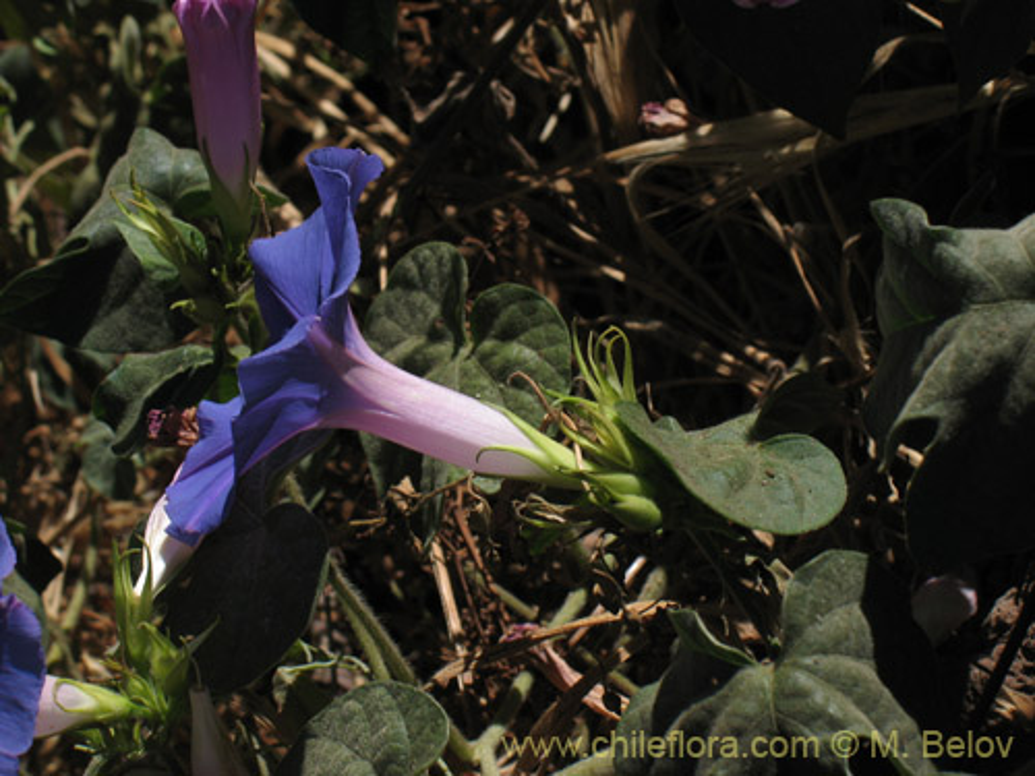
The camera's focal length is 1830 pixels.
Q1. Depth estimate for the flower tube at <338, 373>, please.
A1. Roughly 0.246 m

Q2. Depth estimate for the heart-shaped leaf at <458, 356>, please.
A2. Roughly 0.284 m

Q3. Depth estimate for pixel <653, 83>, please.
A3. Roughly 0.332 m

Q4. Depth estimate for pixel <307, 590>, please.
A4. Roughly 0.264 m

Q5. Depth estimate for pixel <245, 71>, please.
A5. Roughly 0.270 m

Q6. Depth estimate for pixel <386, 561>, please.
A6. Roughly 0.345 m

